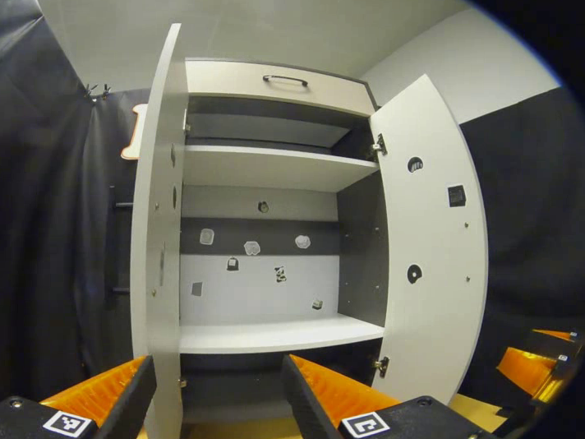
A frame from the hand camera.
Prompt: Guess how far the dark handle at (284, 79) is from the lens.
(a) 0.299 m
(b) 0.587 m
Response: (b) 0.587 m

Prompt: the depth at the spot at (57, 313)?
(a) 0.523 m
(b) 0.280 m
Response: (a) 0.523 m

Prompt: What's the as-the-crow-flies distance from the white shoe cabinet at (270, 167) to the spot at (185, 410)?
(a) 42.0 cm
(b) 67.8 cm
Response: (b) 67.8 cm

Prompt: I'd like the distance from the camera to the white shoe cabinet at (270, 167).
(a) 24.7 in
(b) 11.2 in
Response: (a) 24.7 in

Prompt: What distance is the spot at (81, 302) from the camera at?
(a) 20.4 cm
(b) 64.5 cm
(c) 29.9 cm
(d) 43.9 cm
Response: (b) 64.5 cm

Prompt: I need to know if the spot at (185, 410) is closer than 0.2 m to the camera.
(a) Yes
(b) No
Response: (b) No

